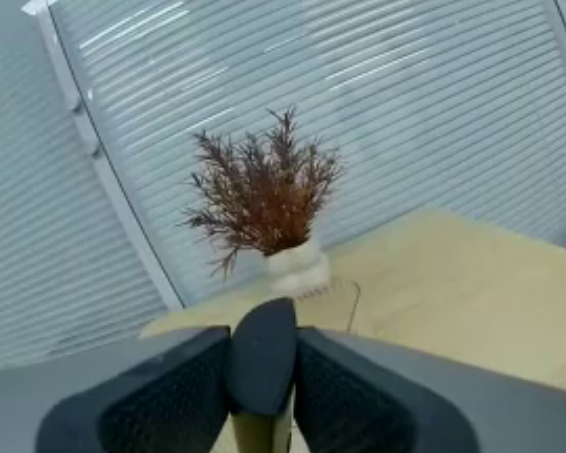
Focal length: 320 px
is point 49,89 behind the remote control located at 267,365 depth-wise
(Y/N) Y
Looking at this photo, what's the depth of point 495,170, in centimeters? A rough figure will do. Its depth is about 61 cm.
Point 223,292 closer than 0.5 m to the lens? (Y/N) N
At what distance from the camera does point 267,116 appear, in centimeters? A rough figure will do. Roughly 56 cm from the viewpoint.
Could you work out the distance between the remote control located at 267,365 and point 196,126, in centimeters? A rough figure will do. Roughly 54 cm.
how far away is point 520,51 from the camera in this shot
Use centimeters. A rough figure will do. Its depth is about 54 cm.
